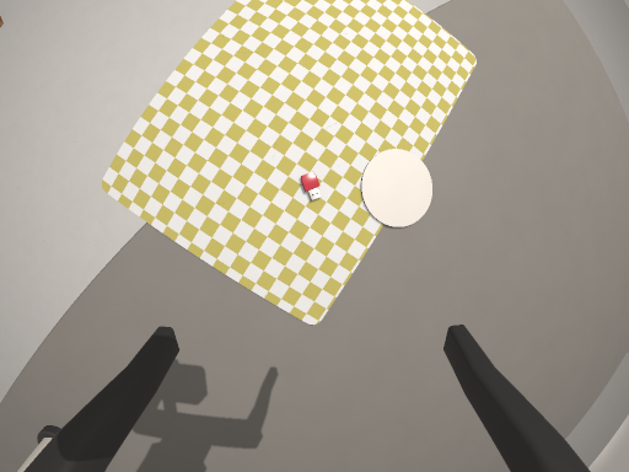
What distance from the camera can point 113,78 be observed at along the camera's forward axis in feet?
3.52

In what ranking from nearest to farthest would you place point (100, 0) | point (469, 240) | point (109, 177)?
point (109, 177) < point (469, 240) < point (100, 0)

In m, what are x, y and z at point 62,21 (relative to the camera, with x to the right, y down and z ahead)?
(-1.279, -1.086, 0.975)

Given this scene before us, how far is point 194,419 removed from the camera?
0.36 m

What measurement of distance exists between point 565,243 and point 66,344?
0.81 metres

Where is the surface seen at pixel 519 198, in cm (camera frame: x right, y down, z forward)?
(31.6, -5.8, 41.7)

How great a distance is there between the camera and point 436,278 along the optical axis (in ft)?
1.32

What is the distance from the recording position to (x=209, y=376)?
14.34 inches

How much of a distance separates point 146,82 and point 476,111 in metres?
1.27

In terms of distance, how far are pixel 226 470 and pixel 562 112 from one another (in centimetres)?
82.9

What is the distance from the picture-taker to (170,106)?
0.33 metres

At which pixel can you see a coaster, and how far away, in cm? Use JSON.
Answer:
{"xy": [396, 187], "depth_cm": 37.6}

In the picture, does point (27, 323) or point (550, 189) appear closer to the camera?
point (550, 189)

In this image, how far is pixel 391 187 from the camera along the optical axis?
0.38 metres

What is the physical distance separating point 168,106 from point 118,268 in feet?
0.67

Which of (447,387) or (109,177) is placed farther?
(447,387)

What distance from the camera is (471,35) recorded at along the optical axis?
384 millimetres

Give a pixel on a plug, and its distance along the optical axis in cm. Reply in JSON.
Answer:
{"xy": [311, 184], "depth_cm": 35.5}

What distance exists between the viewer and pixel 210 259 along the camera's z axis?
1.155 ft
